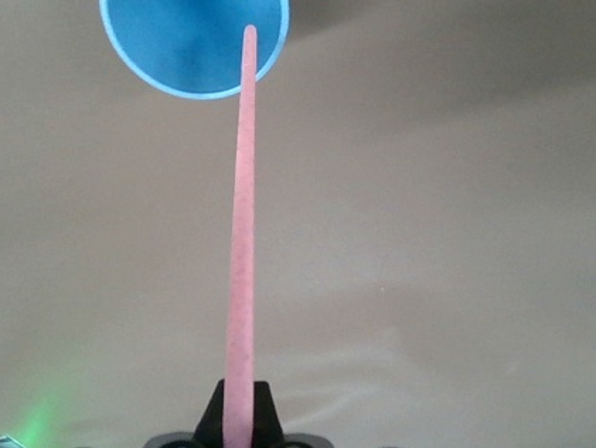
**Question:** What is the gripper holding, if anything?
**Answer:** A long, thin pink stick

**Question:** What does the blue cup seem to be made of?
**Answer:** Plastic

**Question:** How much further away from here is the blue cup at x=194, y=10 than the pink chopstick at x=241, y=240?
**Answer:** 13.5 cm.

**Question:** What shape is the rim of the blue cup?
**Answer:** The rim is round, with part of it cut off by the top of the photo.

